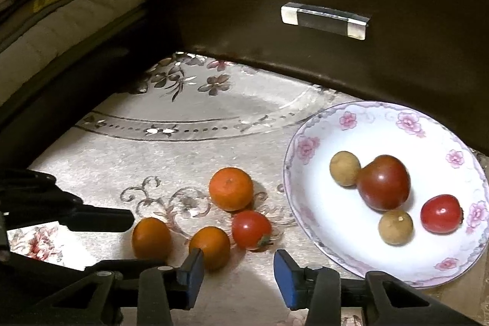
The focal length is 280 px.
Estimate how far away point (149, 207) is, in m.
0.242
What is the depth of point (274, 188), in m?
0.242
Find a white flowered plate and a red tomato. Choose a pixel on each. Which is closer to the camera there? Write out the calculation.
White flowered plate: pixel (437, 140), depth ≈ 21.9 cm
Red tomato: pixel (251, 229), depth ≈ 19.6 cm
Comparison: 19.6 < 21.9
Closer: red tomato
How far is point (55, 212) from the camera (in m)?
0.146
